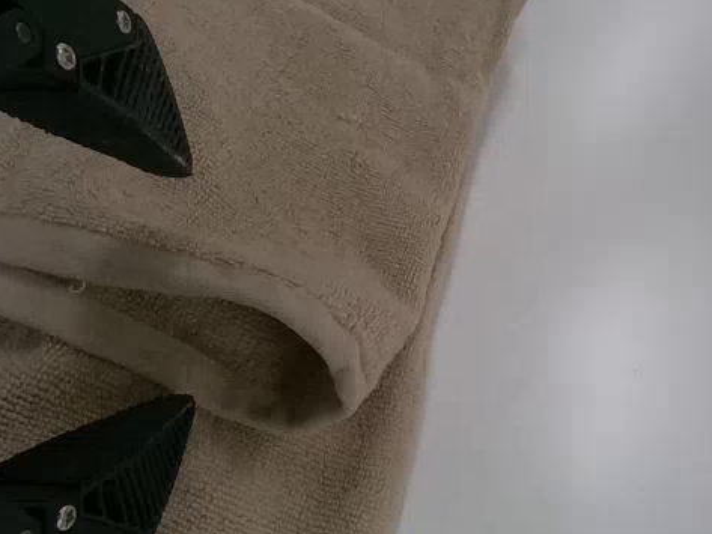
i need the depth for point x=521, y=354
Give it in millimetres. approx. 272mm
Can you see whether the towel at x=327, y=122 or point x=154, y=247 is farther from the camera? the towel at x=327, y=122
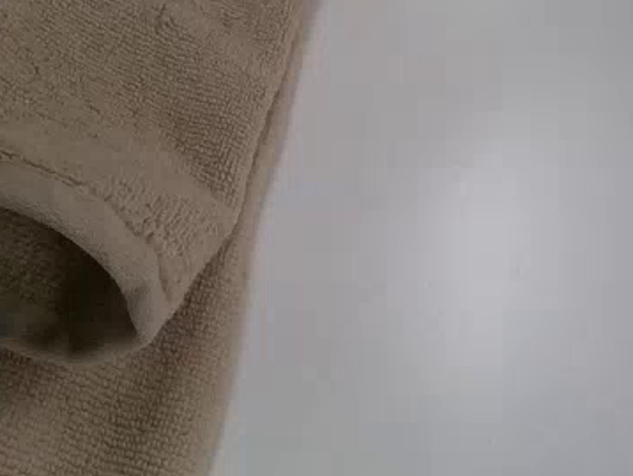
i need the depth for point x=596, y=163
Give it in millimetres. approx. 366mm
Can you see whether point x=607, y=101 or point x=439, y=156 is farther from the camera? point x=607, y=101
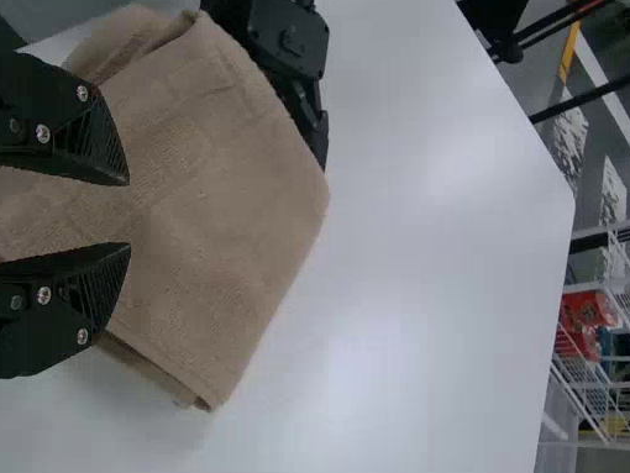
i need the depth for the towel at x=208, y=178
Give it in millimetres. approx. 262mm
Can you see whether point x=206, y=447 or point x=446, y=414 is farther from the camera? point x=446, y=414
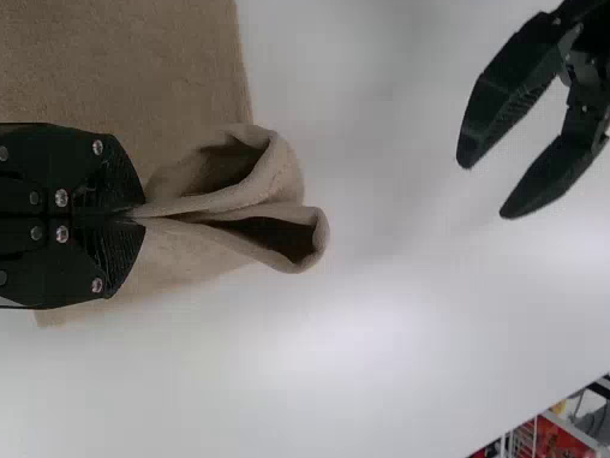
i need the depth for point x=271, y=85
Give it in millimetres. approx. 360mm
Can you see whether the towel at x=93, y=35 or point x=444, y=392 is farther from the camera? point x=444, y=392
